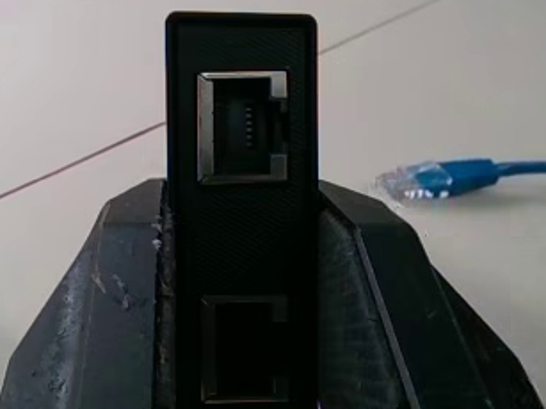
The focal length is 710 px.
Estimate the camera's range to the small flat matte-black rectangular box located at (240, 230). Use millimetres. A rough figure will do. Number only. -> 87
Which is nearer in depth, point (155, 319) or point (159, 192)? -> point (155, 319)
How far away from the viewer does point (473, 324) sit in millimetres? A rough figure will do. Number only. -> 71
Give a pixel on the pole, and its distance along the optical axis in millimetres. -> Not visible.
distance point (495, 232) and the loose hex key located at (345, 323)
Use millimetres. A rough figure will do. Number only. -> Not visible.
